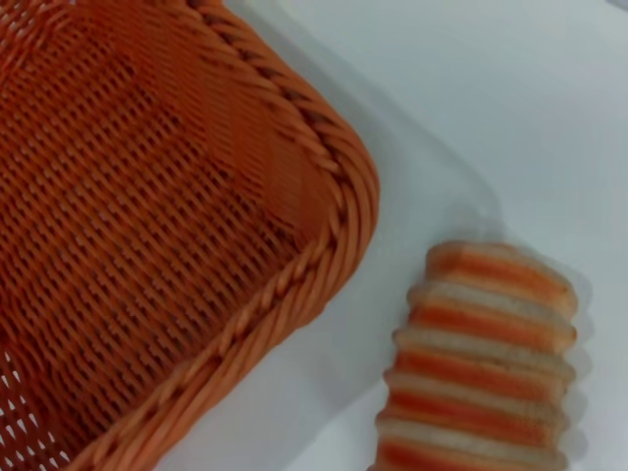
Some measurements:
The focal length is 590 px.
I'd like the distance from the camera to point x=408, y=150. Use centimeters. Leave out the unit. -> 27.0
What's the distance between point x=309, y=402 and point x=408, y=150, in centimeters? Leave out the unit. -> 11.9
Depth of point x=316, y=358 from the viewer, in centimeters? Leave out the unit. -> 25.0
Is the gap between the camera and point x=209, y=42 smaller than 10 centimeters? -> no
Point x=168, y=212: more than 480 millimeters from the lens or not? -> no
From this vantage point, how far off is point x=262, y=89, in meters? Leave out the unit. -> 0.198
